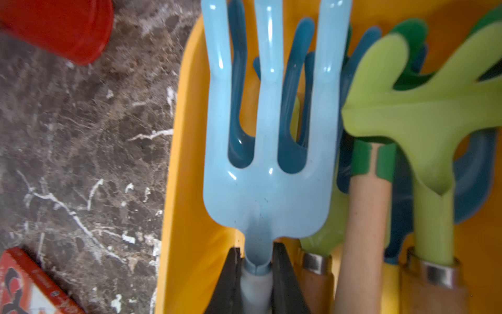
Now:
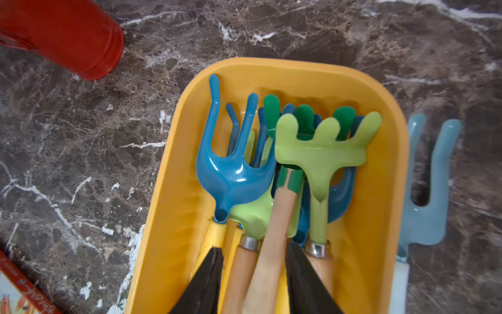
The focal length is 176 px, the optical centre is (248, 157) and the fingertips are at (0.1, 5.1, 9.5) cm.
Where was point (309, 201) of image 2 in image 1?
[412, 189]
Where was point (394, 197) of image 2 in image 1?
out of view
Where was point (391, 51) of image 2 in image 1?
out of view
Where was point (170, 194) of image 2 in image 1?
[190, 199]
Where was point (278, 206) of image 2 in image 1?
[363, 208]
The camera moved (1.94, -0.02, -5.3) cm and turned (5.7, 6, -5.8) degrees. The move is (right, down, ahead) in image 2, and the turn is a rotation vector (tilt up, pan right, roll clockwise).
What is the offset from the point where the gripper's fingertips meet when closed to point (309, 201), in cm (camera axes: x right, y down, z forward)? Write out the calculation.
Match in image 1: (412, 189)
Lens distortion: small
Without the rotation = (412, 189) rotated by (-5.7, -6, 5.8) degrees = (380, 219)
Parallax in x = 380 - 309 = 71 px
Pixels from centre = 380 - 248 = 132 px
Depth = (focal length · move right - pixels from centre · move ahead) / parallax = (176 · 1.94 - 132 · (-5.3)) / 71 = (341.44 - (-699.6)) / 71 = 1041.04 / 71 = 14.7 cm
Right of the camera ≈ 5.1 cm
Down from the camera ≈ 3.4 cm
From the fingertips = (right, down, depth) - fingertips = (5.1, 3.4, 14.7) - (0.1, 5.1, 9.5) = (5.0, -1.7, 5.2) cm
Would closing now pinch that exact spot? no
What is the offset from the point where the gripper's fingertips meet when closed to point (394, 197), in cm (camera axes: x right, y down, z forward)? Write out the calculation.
Match in image 1: out of view, so can't triangulate
Depth by eye ≈ 10.4 cm
Right of the camera ≈ 8.6 cm
Down from the camera ≈ 2.2 cm
From the fingertips = (right, down, depth) - fingertips = (8.6, 2.2, 10.4) - (0.1, 5.1, 9.5) = (8.5, -2.9, 0.9) cm
Would closing now pinch that exact spot? no
